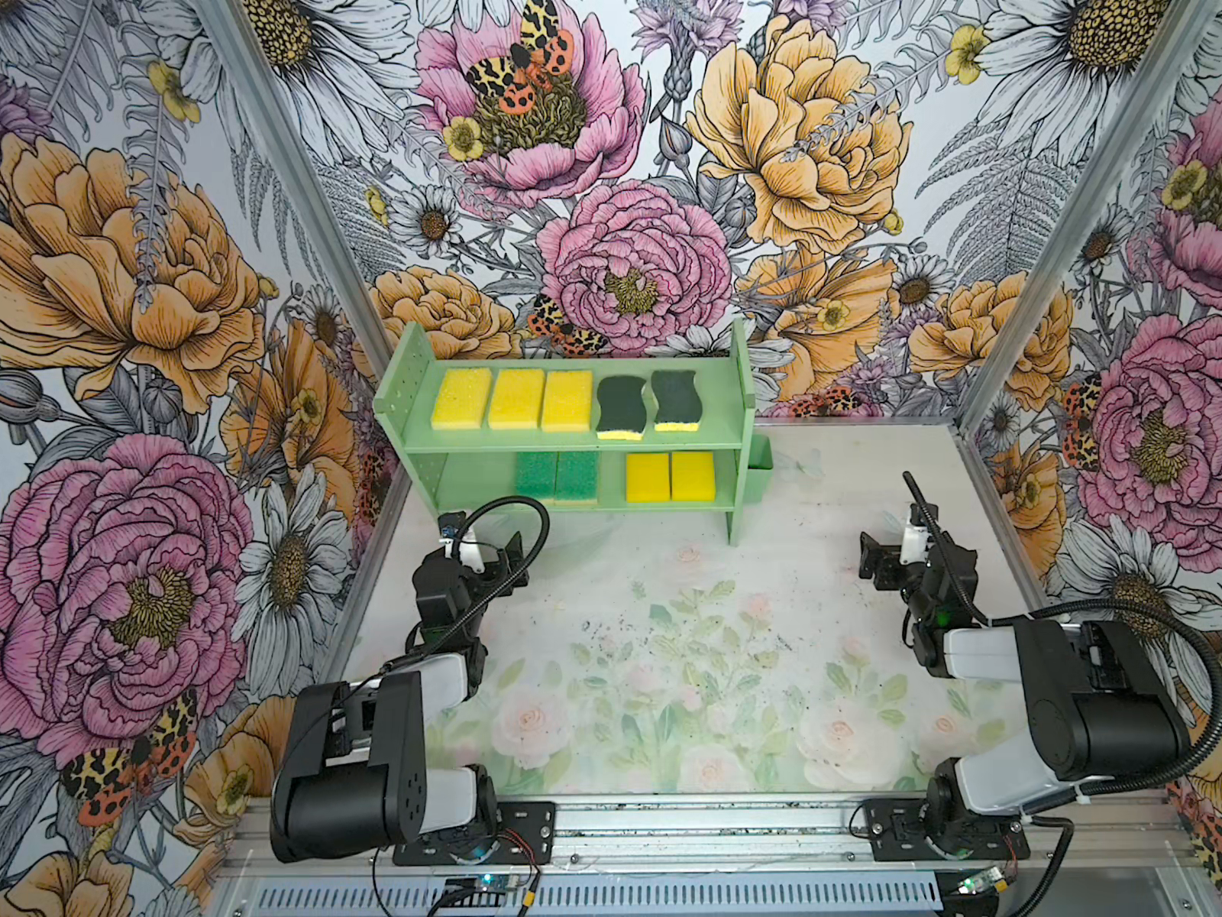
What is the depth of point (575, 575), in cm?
100.4
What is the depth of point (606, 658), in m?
0.908
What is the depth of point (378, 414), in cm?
77.2
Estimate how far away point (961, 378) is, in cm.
122.0
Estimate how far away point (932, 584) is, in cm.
75.5
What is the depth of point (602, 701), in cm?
86.6
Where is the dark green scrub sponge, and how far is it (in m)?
(679, 410), 0.846 m
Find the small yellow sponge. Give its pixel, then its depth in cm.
(647, 473), 96.0 cm
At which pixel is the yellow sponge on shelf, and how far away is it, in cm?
(693, 473), 96.2 cm
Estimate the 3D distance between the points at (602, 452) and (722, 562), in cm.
28.7
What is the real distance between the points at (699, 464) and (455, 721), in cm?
53.9
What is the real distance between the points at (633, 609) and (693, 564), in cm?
13.4
